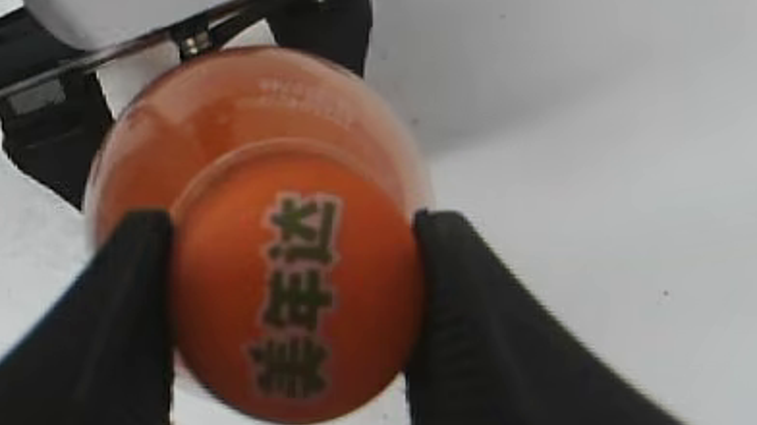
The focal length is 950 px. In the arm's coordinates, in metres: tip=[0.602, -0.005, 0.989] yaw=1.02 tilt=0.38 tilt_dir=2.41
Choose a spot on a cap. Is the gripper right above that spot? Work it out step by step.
Cap: at (298, 308)
Where the gripper would land: (296, 283)
Error right in the picture: about -0.002 m
Error up in the picture: about 0.003 m
Picture right, in the arm's axes = (cos(yaw), sin(yaw)) = (cos(1.02), sin(1.02)) = (0.523, 0.852)
Picture up, in the arm's axes = (-sin(yaw), cos(yaw)) = (-0.852, 0.523)
Move = error right * picture right + error up * picture up = -0.002 * (0.523, 0.852) + 0.003 * (-0.852, 0.523) = (-0.004, 0.000) m
Target = tip + move = (0.602, -0.005) + (-0.004, 0.000) = (0.598, -0.005) m
Length of the move = sqrt((-0.004)^2 + 0.000^2) = 0.004 m
Lined up (within 0.02 m)? 0.004 < 0.02, so yes
